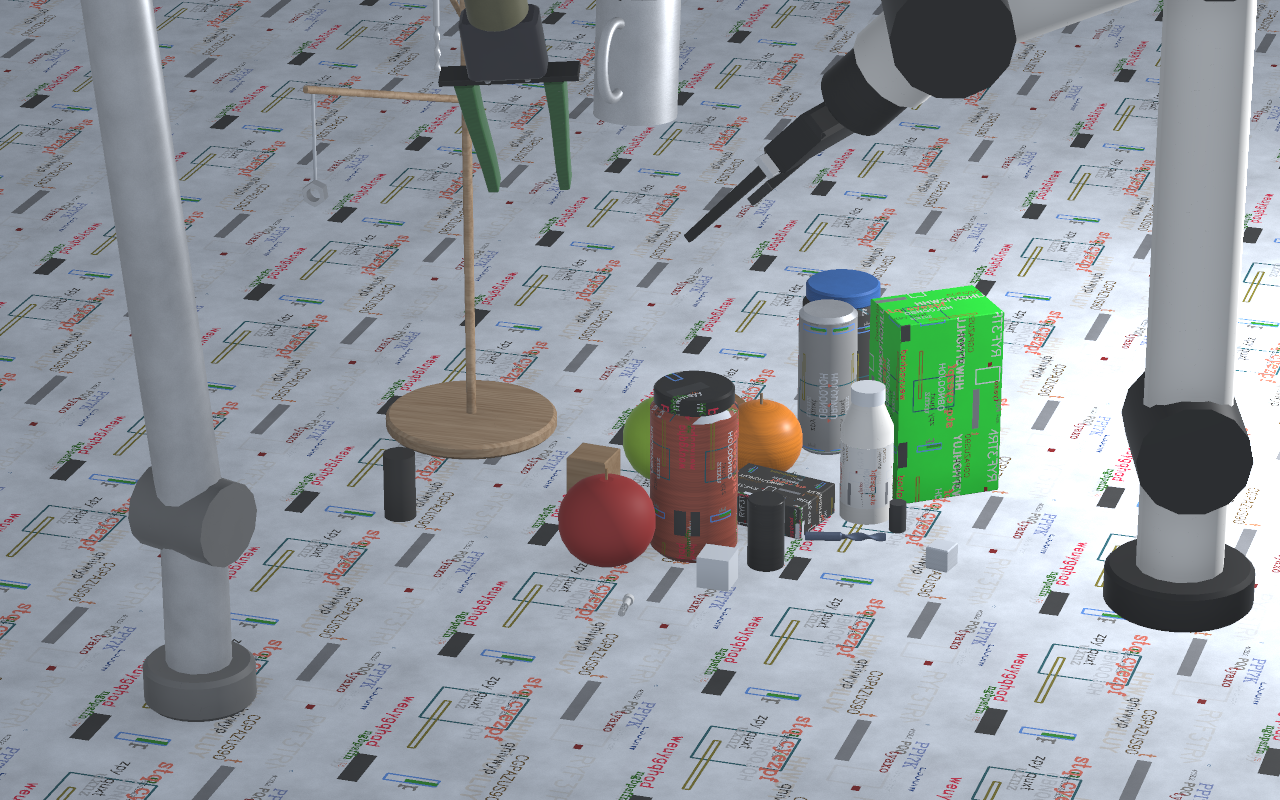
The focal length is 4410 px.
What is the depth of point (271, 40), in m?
5.08
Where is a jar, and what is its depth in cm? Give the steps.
Position in the image: (693, 463)
Opposite edges: (694, 371), (694, 562)
Size in pixels = 562 - 371 = 191 px
Actual size ≈ 16.4 cm
Distance = focal length * actual size / size in pixels = 4410 * 16.4 / 191 = 378.7 cm
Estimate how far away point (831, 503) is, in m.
3.87
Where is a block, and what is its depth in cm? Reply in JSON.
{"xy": [941, 555], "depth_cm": 376.6}
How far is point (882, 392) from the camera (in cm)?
382.6
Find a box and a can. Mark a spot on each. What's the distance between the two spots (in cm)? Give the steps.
Box: pixel (940, 389), depth ≈ 386.8 cm
Can: pixel (825, 372), depth ≈ 396.3 cm
Gap across the image ≈ 9.8 cm
Depth gap = 396.3 - 386.8 = 9.5 cm
Straight-line distance = sqrt(gap across the image^2 + depth gap^2) = sqrt(9.8^2 + 9.5^2) = 13.6 cm
